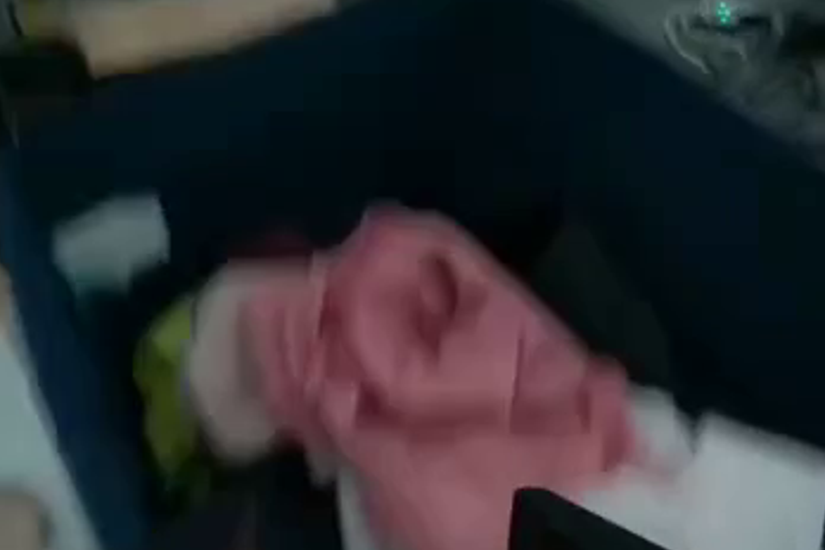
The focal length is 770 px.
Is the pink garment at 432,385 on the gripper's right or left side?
right
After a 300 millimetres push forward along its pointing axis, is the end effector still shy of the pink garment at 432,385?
no
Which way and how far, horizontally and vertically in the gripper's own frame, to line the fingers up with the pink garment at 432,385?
right by 37 millimetres, down by 47 millimetres
